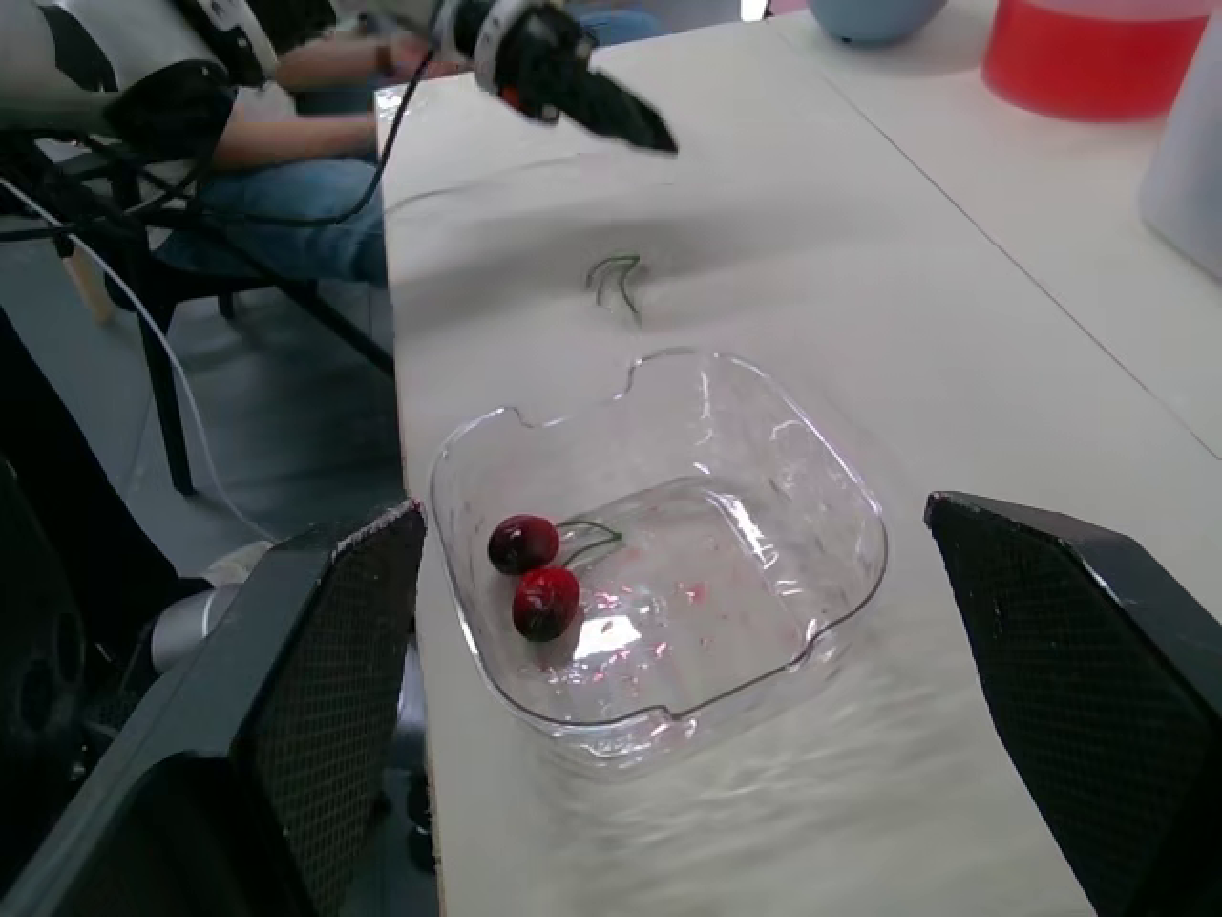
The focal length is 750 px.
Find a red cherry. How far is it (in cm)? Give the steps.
Position in the image: (524, 543)
Edge pixels: (489, 545), (558, 545)
Span in the image = 558 − 489 = 69 px
Real span ≈ 3.1 cm
Depth = focal length × real span / span in the image = 750 × 3.1 / 69 = 33.7 cm
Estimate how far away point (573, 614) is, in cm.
32.7
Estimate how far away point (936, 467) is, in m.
0.37
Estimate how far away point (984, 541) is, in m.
0.09
